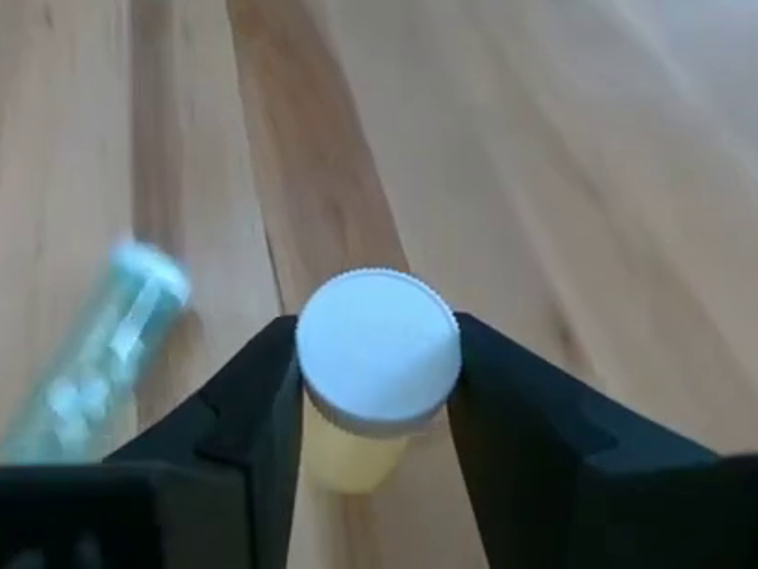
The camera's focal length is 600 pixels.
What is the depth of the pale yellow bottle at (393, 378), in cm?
9.1
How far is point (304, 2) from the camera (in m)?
0.278
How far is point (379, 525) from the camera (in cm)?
15.2
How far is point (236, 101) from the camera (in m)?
0.240
